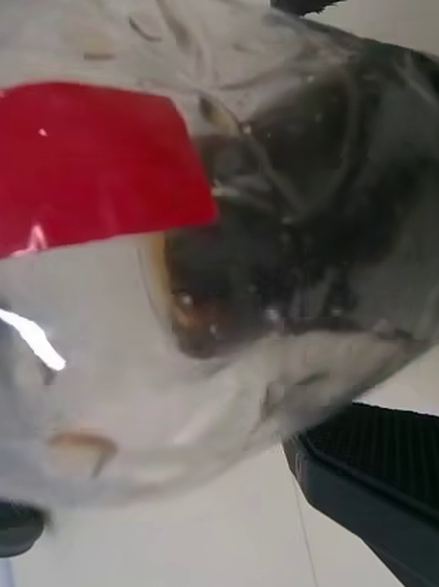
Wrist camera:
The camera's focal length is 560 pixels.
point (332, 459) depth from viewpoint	7.3cm
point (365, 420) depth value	8.2cm
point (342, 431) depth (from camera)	8.0cm
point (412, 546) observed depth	6.2cm
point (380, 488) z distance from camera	6.6cm
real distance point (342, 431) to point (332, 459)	0.7cm
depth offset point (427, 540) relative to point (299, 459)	-2.0cm
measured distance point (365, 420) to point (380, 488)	1.7cm
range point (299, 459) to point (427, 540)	2.3cm
